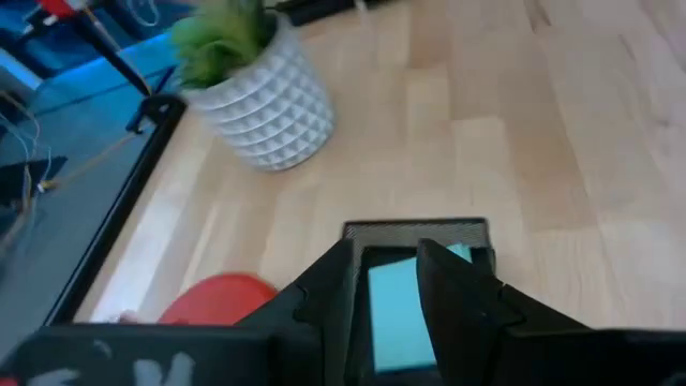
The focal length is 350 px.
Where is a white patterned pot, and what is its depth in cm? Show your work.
Location: (268, 110)
Edges: (226, 140), (313, 71)
Size in the image = √((313 - 226)² + (140 - 71)²) = 111 px
Actual size ≈ 11.6 cm
Depth = focal length · actual size / size in the image = 350 · 11.6 / 111 = 36.6 cm
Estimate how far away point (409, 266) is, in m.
0.267
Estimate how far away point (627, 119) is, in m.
0.280
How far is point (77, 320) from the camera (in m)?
0.383
